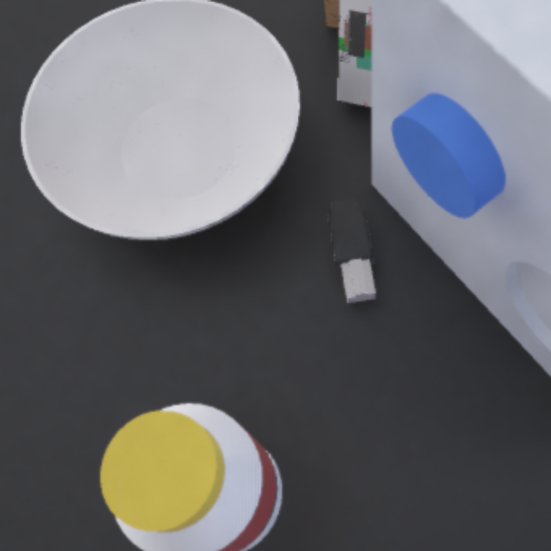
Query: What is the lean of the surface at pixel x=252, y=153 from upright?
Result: approx. 54 degrees
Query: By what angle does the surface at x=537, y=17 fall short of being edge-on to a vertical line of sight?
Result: approx. 90 degrees
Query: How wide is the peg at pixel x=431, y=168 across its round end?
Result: approx. 0.037 m
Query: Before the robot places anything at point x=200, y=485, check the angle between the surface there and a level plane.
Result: approx. 1 degree
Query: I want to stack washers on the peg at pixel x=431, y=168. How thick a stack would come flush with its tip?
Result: approx. 0.012 m
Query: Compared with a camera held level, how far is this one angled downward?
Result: approx. 69 degrees
